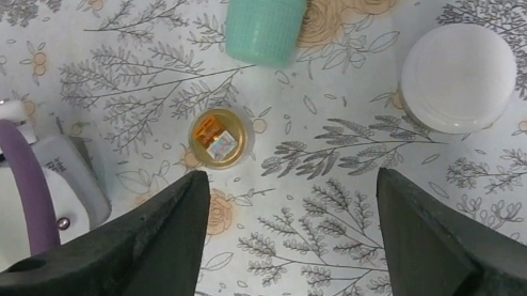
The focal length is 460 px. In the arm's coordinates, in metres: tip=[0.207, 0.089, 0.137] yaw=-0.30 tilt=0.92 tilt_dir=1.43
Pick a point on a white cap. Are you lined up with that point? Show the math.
White cap: pixel (458, 80)
Where the gripper would land if lowered vertically: (340, 159)
Error right in the picture ≈ 0.058 m
Error up in the picture ≈ 0.037 m
Picture right, in the arm's axes = (cos(yaw), sin(yaw)) = (cos(-0.30), sin(-0.30)) = (0.955, -0.296)
Picture up, in the arm's axes = (-sin(yaw), cos(yaw)) = (0.296, 0.955)
Move = error right · picture right + error up · picture up = 0.058 · (0.955, -0.296) + 0.037 · (0.296, 0.955) = (0.066, 0.018) m
Goal = tip + move = (0.207, 0.089) + (0.066, 0.018) = (0.273, 0.107) m
Length of the move = √(0.066² + 0.018²) = 0.068 m
Lined up (within 0.02 m)? 0.068 ≥ 0.02, so no
